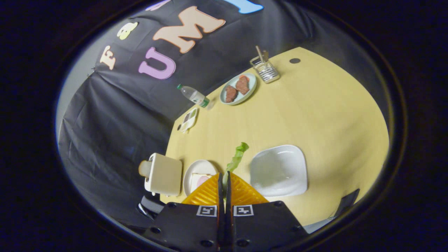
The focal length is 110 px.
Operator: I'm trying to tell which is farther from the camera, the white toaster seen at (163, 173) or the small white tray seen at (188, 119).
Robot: The small white tray
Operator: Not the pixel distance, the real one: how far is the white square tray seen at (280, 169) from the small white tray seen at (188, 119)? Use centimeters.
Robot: 64.1 cm
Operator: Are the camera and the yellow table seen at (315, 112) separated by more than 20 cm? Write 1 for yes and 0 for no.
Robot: 1
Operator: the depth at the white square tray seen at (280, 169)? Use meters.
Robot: 0.241 m
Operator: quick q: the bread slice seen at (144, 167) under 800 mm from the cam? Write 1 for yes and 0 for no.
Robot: 1
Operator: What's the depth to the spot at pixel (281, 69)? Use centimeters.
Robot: 42.5 cm
